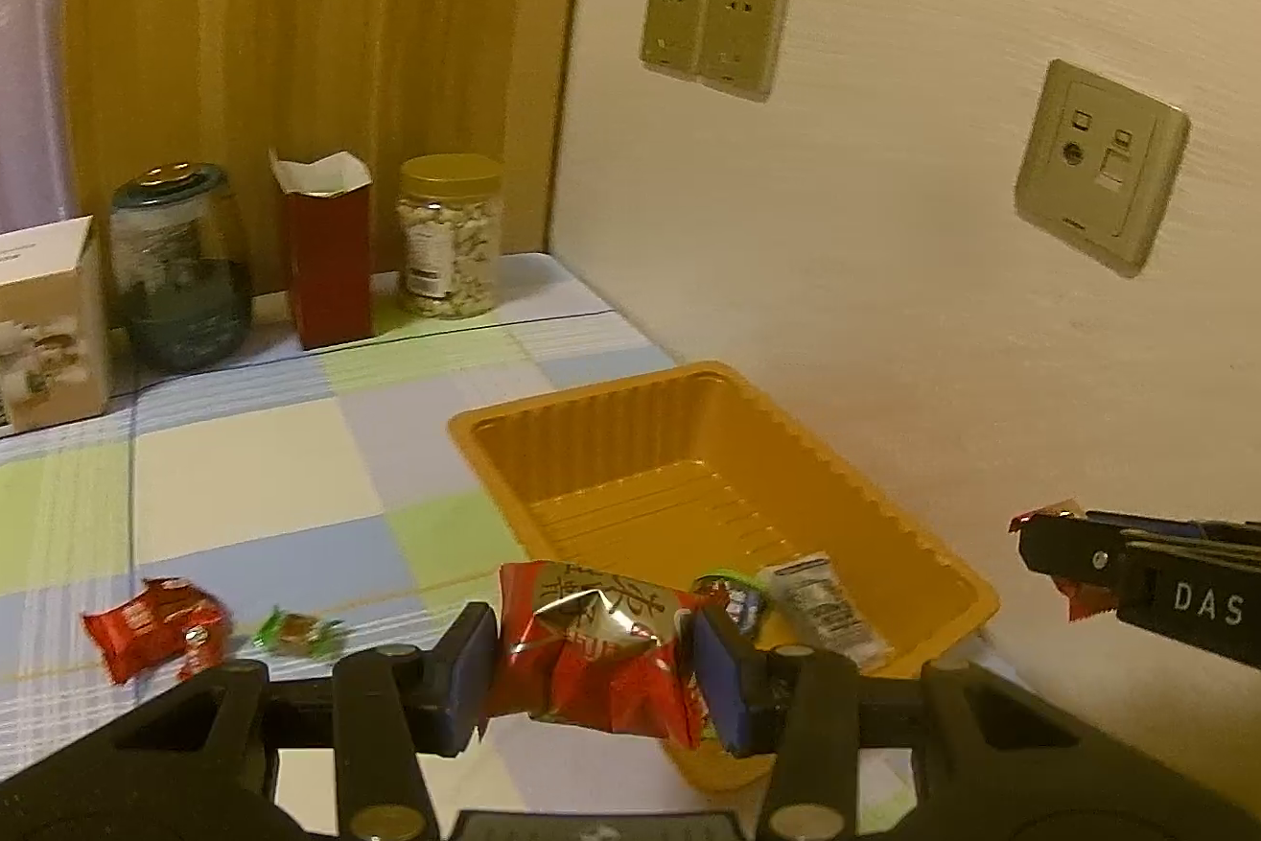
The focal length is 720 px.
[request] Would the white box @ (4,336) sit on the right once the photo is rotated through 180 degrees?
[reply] yes
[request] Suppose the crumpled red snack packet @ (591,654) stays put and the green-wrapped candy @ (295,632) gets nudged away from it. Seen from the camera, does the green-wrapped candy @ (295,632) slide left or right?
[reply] left
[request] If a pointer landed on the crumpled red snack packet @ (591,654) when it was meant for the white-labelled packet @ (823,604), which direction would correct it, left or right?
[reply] right
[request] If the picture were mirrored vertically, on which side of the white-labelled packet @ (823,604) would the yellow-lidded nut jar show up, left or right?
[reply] left
